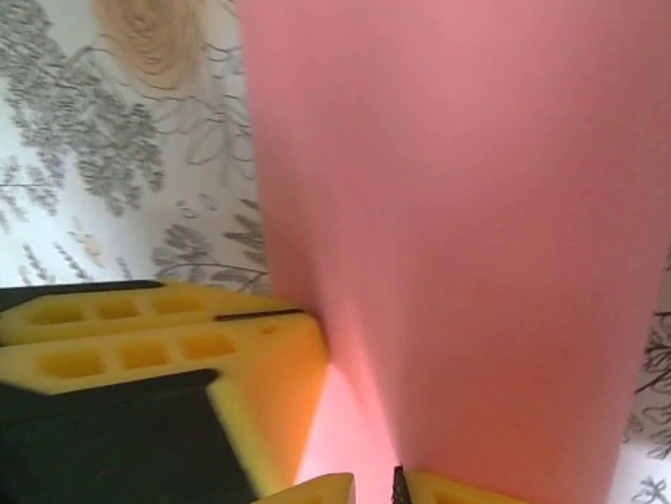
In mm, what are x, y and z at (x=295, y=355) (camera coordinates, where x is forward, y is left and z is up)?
(117, 8, -21)

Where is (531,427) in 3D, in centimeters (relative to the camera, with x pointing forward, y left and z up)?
(10.0, -3.5, -3.2)

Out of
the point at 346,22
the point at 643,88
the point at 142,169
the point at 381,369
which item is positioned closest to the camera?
the point at 643,88

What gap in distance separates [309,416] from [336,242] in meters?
0.038

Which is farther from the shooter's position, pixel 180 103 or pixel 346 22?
pixel 180 103

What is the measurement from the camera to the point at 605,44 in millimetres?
73

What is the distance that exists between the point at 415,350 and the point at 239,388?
3.5 cm

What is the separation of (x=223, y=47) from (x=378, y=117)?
0.041 m

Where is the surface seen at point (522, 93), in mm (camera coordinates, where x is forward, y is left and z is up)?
(82, -27, 23)

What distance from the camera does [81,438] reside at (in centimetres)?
8.6

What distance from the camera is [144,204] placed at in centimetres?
16.3

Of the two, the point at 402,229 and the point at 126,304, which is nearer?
the point at 402,229

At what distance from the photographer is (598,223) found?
8.2cm

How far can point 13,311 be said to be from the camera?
0.116 m

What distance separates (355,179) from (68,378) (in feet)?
0.196

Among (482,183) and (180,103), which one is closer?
(482,183)

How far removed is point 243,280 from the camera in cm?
14.6

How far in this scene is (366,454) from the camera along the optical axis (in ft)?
0.440

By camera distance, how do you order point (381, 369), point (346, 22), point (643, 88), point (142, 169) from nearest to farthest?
point (643, 88) → point (346, 22) → point (381, 369) → point (142, 169)

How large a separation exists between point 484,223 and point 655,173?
27mm

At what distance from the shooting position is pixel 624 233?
0.262 ft

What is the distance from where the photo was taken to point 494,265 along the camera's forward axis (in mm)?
94
